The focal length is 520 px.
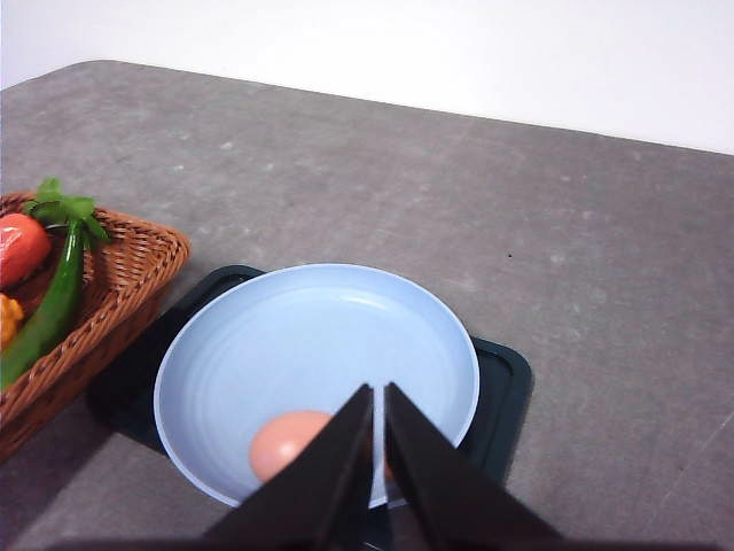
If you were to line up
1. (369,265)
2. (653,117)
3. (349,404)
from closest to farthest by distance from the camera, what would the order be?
(349,404) < (369,265) < (653,117)

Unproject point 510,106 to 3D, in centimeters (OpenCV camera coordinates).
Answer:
(17.3, -21.7, 67.3)

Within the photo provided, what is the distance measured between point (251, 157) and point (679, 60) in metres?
0.490

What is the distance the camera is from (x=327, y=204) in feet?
1.738

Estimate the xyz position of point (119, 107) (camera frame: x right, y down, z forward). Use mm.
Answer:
(-359, -233, 728)

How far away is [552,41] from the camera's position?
61.0 cm

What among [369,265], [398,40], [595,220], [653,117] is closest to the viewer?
[369,265]

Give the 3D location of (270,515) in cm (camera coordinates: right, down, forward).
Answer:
(-1.4, 3.2, 7.0)

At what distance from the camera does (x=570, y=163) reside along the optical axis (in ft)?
1.951

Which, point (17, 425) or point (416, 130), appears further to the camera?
point (416, 130)

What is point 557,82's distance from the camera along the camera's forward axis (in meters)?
0.634

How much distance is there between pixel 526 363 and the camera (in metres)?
0.358

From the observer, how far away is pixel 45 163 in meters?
0.603

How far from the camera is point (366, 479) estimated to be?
0.312ft

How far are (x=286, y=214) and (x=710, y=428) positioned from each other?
1.273 feet

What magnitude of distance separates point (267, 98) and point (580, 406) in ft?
1.997

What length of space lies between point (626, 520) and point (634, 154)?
0.457 m

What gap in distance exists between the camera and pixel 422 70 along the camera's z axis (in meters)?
0.691

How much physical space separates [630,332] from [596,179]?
23.4 centimetres

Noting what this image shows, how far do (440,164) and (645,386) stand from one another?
333 millimetres

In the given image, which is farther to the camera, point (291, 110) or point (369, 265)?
point (291, 110)

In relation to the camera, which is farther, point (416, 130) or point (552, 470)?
point (416, 130)

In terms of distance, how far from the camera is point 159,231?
384 millimetres
